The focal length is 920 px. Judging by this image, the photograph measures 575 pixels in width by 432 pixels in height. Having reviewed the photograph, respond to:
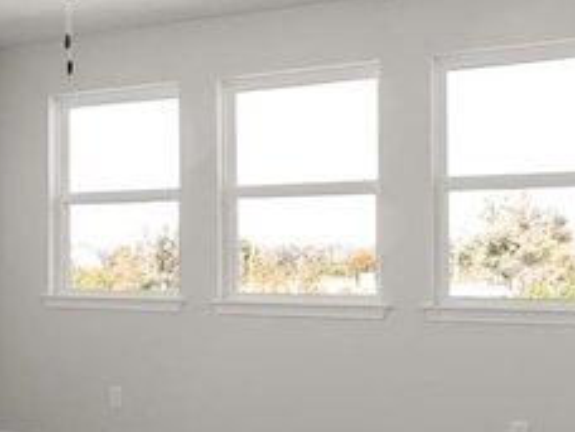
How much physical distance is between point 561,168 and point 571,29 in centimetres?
64

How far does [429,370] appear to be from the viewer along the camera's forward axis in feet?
15.5

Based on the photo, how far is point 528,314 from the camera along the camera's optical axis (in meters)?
4.58

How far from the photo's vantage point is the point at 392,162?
15.9 feet

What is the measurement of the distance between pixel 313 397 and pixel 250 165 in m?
1.33

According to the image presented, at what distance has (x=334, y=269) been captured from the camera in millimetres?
5040

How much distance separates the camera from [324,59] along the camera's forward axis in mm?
5000

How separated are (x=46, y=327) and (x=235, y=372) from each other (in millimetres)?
1316

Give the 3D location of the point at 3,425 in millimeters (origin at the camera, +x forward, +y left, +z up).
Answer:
(5705, 1826, -1351)

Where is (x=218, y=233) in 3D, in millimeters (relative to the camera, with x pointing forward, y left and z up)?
(5240, 405, -102)

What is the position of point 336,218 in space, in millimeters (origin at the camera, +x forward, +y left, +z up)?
(5051, -245, -17)

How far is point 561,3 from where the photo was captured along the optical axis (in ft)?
15.0

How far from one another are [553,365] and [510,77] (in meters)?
1.39

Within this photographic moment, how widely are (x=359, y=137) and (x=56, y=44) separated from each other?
2.00 m

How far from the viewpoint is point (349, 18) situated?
4.95m

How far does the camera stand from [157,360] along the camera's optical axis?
17.5ft

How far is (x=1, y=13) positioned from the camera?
495 cm

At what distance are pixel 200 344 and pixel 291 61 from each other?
64.9 inches
